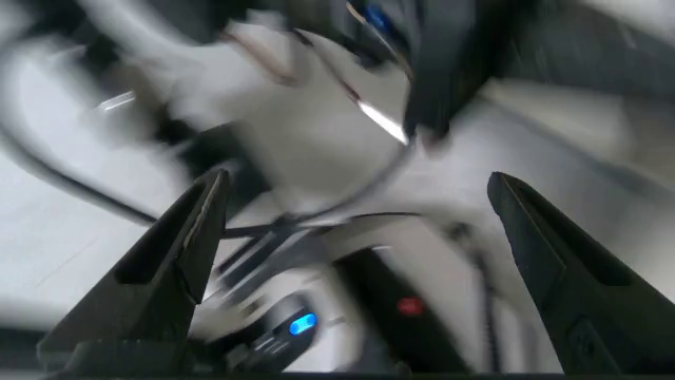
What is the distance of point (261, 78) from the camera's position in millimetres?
716

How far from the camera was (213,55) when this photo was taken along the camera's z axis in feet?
2.151
